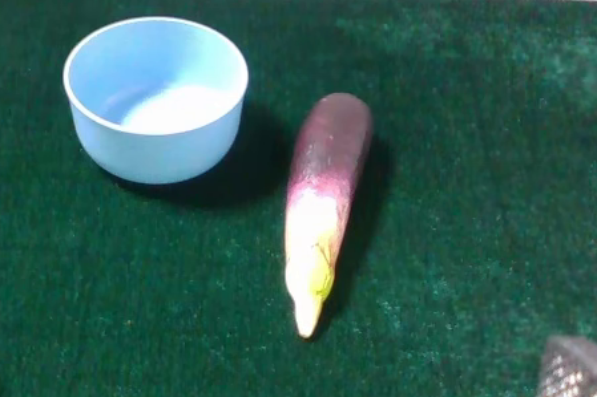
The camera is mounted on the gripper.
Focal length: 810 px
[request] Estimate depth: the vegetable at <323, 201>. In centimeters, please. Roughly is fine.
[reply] 47
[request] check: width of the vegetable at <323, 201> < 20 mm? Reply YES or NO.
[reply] NO
